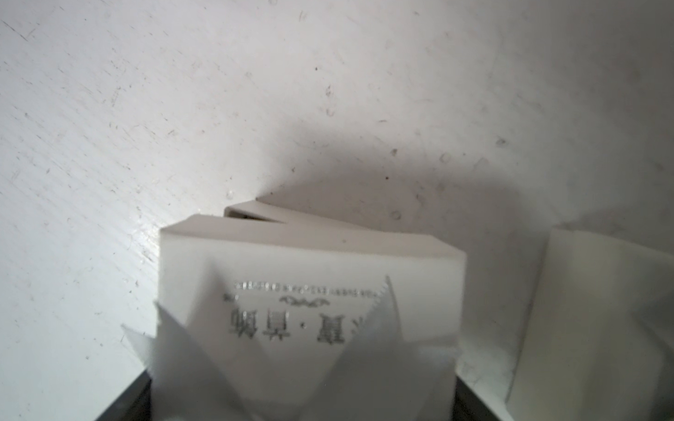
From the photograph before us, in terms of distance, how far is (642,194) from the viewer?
13.4 cm

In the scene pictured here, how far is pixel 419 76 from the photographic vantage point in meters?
0.130

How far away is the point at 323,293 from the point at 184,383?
0.038 m

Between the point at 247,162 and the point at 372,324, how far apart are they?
87 mm

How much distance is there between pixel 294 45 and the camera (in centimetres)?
12.9

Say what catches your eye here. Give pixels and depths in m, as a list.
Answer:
- jewelry box [307,265]: 0.074 m

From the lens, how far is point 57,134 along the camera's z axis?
13.3cm

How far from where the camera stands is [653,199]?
134 millimetres

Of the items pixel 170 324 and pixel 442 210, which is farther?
pixel 442 210

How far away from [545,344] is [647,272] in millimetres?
39

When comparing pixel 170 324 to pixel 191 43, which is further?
pixel 191 43

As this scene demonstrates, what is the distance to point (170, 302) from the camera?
0.230 ft

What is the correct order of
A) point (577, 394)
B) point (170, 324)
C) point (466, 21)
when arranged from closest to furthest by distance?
point (170, 324) < point (577, 394) < point (466, 21)

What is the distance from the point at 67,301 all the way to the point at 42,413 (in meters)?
0.059

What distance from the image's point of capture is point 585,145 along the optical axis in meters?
0.132

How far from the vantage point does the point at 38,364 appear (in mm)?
145

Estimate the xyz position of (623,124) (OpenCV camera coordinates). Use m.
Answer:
(0.107, -0.031, 0.132)

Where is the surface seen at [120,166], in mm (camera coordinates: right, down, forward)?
(-102, -19, 134)
